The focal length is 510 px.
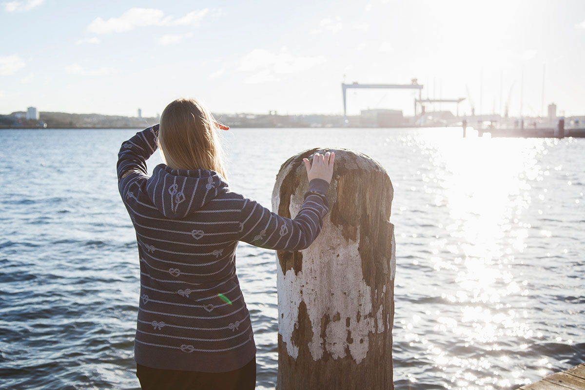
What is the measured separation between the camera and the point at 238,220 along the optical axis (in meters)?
1.76

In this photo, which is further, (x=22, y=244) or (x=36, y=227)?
(x=36, y=227)

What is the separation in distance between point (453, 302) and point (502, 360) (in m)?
1.70

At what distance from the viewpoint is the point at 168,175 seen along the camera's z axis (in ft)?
5.89

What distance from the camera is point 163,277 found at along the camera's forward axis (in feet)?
6.21

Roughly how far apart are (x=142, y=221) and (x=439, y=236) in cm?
1002

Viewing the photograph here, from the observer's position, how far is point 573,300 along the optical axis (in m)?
6.94

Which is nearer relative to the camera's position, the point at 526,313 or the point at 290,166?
the point at 290,166

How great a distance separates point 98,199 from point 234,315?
1691 cm

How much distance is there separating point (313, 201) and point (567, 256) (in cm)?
858

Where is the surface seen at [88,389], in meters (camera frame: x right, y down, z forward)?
(-1.93, 1.84, 4.85)

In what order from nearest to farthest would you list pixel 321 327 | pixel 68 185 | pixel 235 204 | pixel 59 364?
pixel 235 204 < pixel 321 327 < pixel 59 364 < pixel 68 185

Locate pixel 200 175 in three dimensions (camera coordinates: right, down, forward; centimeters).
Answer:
(-32, -7, 178)

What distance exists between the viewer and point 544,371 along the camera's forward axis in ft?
16.6

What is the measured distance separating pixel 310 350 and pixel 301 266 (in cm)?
39

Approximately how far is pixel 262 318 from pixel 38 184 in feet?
63.9

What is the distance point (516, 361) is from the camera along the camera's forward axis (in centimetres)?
530

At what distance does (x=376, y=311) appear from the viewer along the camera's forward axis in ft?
7.77

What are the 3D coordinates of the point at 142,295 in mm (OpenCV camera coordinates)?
(-588, 393, 2010)

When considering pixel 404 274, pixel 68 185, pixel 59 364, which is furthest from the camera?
pixel 68 185

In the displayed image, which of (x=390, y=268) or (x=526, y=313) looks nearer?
(x=390, y=268)

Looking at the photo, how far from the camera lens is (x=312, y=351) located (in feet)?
7.73

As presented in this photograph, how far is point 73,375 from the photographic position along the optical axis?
507cm
